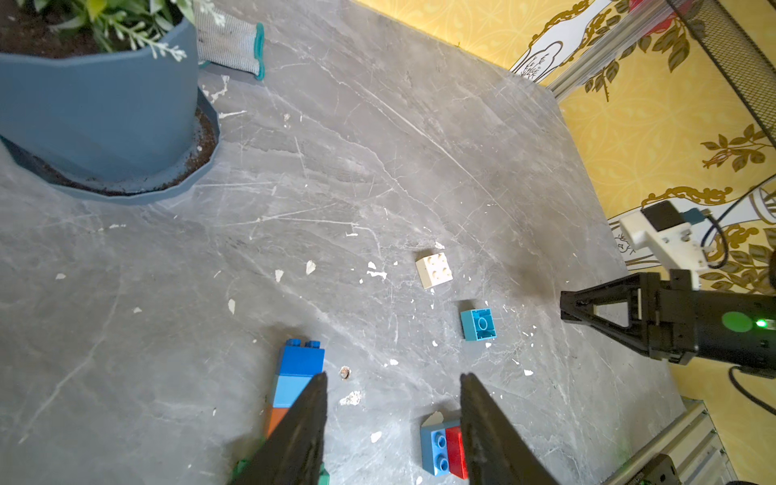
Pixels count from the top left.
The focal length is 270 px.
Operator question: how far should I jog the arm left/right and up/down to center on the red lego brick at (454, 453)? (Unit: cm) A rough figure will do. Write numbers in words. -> Right: six centimetres; down: eighteen centimetres.
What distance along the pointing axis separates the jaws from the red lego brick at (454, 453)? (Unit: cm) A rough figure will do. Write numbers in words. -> Seven centimetres.
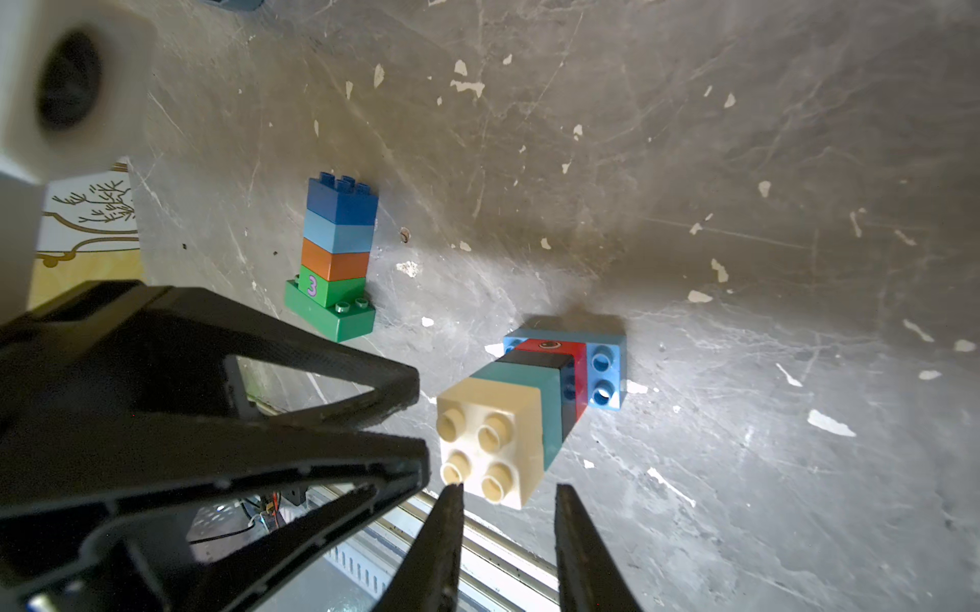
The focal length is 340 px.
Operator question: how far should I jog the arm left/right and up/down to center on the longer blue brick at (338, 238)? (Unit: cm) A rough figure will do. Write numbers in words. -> Left: eleven centimetres; up: two centimetres.
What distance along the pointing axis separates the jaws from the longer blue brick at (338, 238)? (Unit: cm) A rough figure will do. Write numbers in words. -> Sixteen centimetres.
